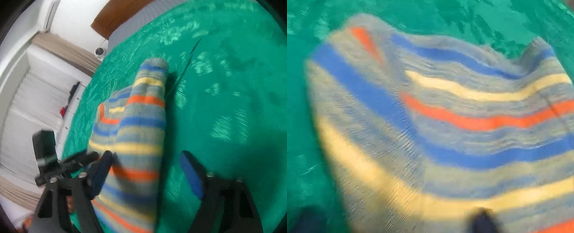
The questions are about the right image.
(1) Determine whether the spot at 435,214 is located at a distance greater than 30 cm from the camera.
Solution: No.
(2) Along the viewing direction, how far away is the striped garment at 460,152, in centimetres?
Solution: 12.9 cm.
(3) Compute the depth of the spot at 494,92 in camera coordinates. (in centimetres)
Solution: 16.9 cm.
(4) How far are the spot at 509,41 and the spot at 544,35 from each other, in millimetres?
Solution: 115 mm.
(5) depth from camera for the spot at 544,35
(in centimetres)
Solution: 34.7 cm.
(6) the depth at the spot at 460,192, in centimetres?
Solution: 11.4 cm.
